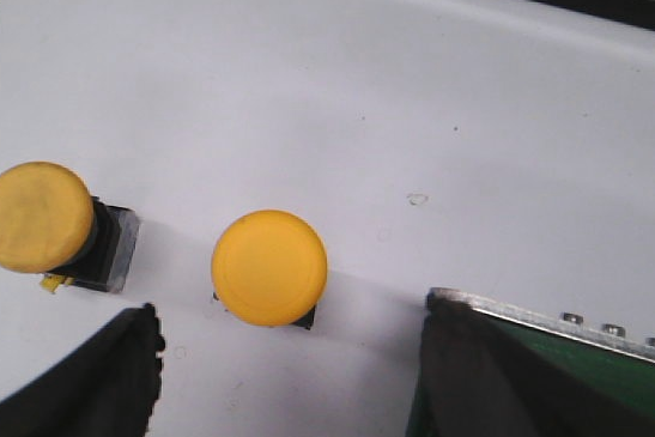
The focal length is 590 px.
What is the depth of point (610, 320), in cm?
25.7
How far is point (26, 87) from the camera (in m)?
0.290
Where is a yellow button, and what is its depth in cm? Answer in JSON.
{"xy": [268, 261], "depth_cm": 19.1}
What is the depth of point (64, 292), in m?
0.264
